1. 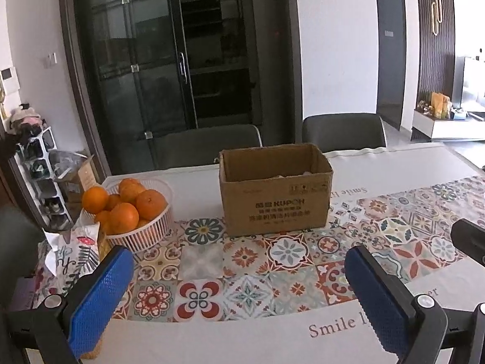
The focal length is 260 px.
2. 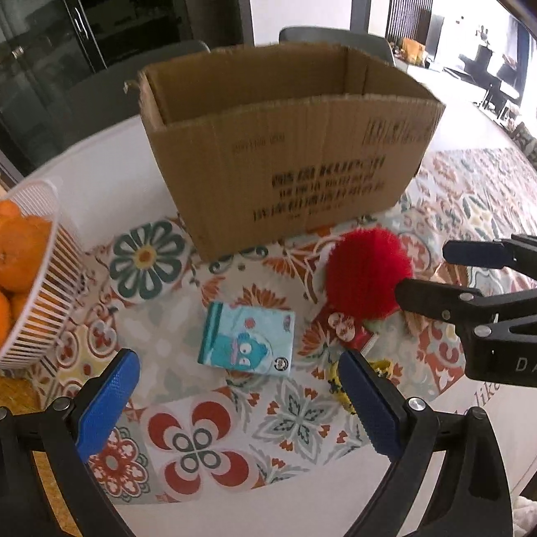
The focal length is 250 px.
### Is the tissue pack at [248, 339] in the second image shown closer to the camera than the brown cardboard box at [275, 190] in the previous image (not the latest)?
yes

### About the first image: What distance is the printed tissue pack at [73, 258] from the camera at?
about 335 mm

